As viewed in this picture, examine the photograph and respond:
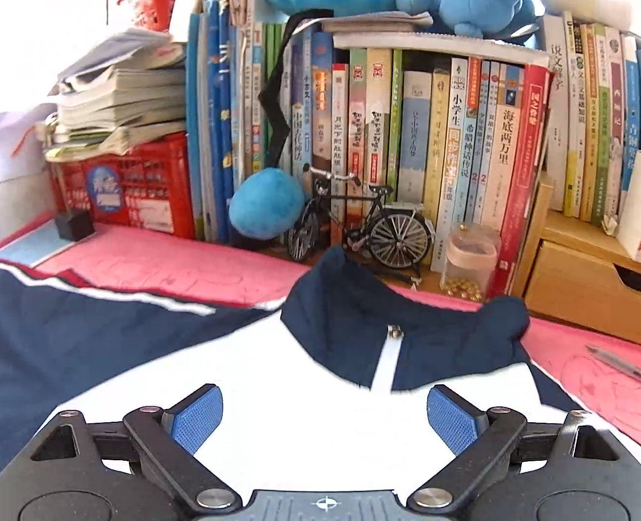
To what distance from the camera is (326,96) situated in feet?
1.14

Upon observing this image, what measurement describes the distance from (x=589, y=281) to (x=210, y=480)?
338 millimetres

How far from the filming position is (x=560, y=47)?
25.7cm

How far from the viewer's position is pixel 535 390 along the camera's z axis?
0.642 feet

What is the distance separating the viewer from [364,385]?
22.5 centimetres

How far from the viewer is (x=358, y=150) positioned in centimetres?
36.7

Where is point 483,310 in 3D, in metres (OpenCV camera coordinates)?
(0.127, 0.037, 0.268)

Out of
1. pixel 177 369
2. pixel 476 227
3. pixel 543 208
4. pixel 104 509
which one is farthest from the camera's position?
pixel 476 227

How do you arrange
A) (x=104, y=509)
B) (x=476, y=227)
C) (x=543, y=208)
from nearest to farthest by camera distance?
(x=104, y=509) → (x=543, y=208) → (x=476, y=227)

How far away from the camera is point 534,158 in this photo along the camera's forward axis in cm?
26.3

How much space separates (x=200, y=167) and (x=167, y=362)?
0.24m

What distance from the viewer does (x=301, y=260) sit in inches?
15.50

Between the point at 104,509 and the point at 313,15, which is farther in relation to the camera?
the point at 313,15

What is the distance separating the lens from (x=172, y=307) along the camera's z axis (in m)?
0.29

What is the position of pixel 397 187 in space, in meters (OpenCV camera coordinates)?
(0.079, -0.076, 0.373)

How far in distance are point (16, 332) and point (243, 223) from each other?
0.833 ft

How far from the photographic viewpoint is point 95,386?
0.697 feet

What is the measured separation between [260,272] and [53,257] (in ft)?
1.04

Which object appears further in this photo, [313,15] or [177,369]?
[313,15]

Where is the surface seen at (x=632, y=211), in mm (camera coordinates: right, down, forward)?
(286, -56, 250)

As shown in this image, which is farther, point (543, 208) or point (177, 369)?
point (543, 208)

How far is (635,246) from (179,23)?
505 mm

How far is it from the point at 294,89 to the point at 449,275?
0.783 ft
